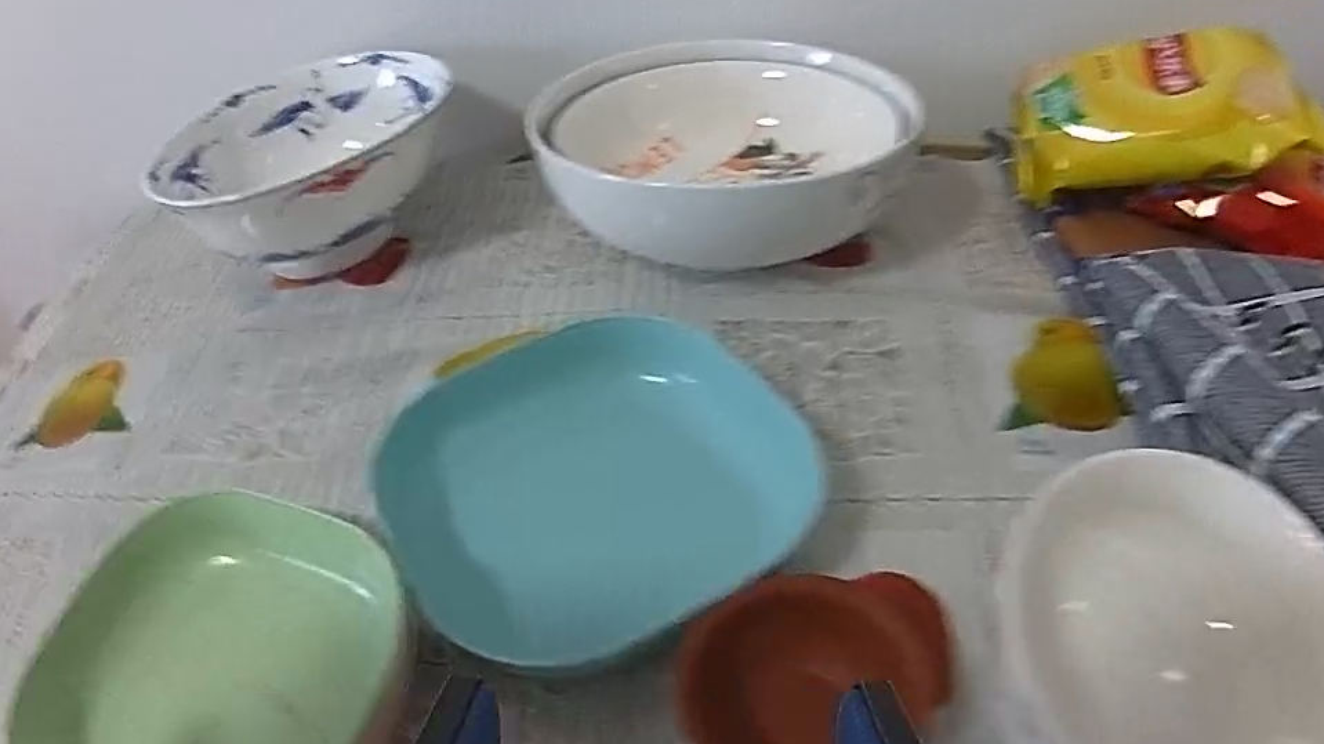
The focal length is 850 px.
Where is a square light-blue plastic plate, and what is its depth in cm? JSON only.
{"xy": [579, 493], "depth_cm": 31.0}
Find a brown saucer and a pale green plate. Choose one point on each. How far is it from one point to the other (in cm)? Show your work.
Brown saucer: at (771, 661), depth ~ 24.6 cm
Pale green plate: at (218, 674), depth ~ 26.0 cm
Difference in the image plane ~ 18.6 cm
Depth difference = 26.0 - 24.6 = 1.4 cm
Distance = sqrt(difference in the image plane**2 + depth difference**2) = sqrt(18.6**2 + 1.4**2) = 18.7 cm
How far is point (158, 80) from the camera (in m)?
0.467
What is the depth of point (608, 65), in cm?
44.4
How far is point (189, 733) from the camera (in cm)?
24.6
